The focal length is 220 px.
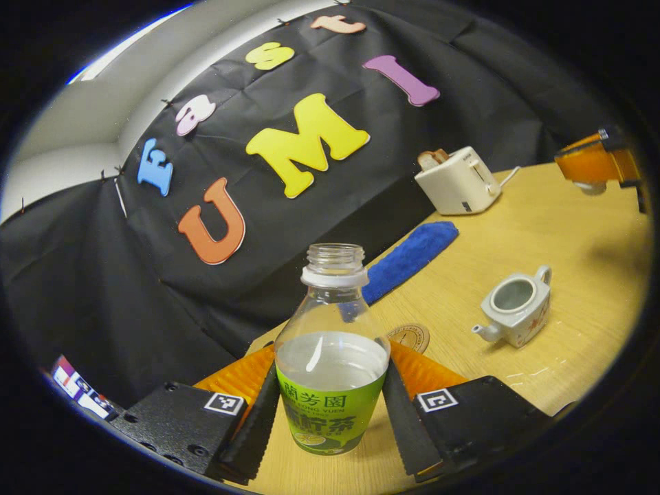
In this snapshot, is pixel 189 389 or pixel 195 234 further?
pixel 195 234

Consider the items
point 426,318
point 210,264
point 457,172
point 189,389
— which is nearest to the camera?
point 189,389

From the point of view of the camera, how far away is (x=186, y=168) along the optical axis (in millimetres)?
654

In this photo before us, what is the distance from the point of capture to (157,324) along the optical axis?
0.555m

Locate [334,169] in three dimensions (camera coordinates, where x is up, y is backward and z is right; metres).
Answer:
(0.256, -0.593, 0.013)

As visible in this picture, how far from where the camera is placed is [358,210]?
0.606 meters

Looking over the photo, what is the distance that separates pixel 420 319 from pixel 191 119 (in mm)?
1054

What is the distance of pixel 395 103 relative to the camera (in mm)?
529

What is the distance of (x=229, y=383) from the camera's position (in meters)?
0.079

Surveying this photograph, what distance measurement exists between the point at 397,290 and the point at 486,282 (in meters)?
0.190

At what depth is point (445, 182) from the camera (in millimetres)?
443

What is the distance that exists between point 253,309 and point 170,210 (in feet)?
1.793

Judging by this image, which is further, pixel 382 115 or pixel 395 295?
pixel 382 115

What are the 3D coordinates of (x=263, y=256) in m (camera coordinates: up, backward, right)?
(-0.030, -0.645, -0.203)

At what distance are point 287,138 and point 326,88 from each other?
254mm

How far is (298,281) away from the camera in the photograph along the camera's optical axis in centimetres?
65.9

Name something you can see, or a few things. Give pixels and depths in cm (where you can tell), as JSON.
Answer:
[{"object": "coaster", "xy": [409, 337], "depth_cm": 26.7}, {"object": "open teapot", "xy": [518, 305]}, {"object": "uncapped water bottle", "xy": [331, 357]}]

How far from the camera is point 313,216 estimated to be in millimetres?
615
